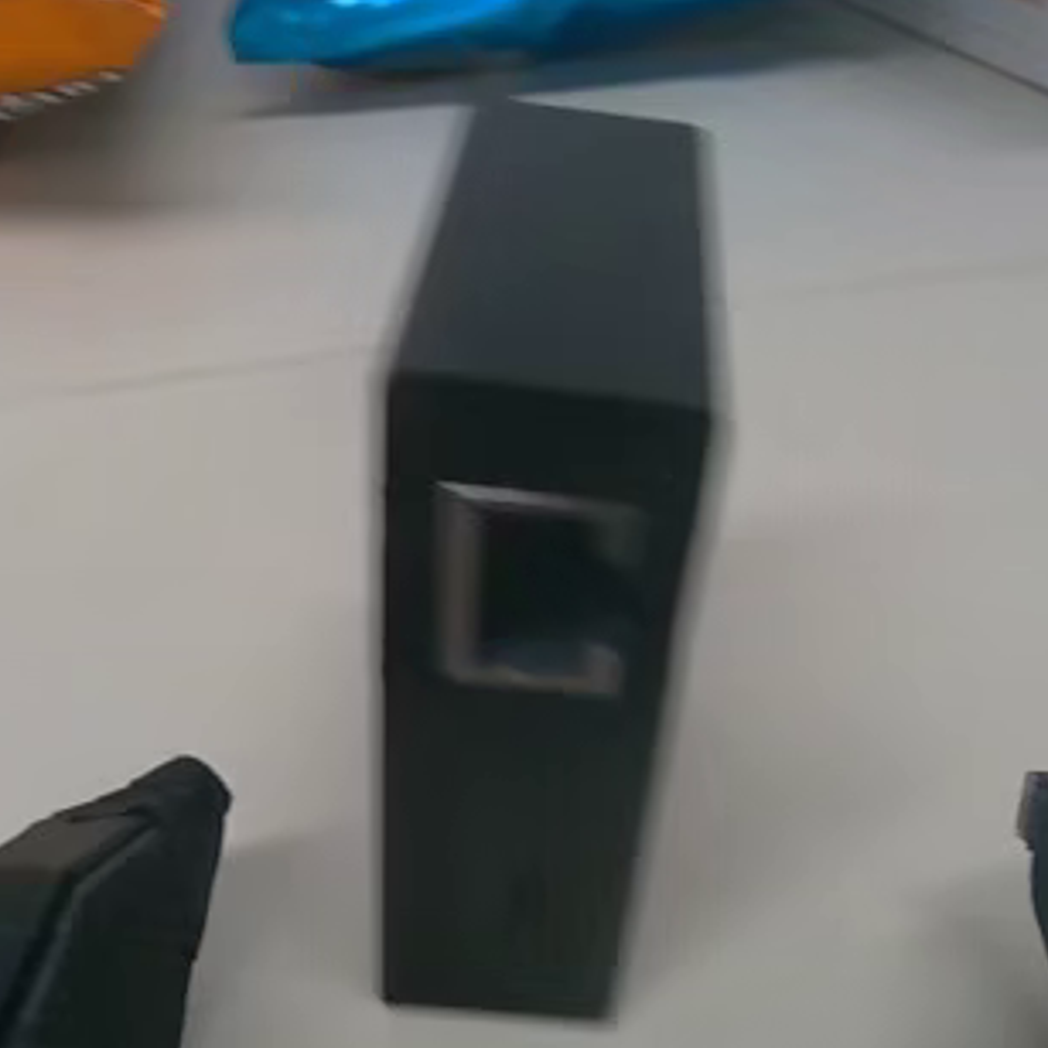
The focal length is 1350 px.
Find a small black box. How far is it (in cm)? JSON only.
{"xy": [551, 384], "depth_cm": 7.3}
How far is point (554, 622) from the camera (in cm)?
8.3
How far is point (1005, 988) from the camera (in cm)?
10.9
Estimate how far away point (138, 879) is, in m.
0.084
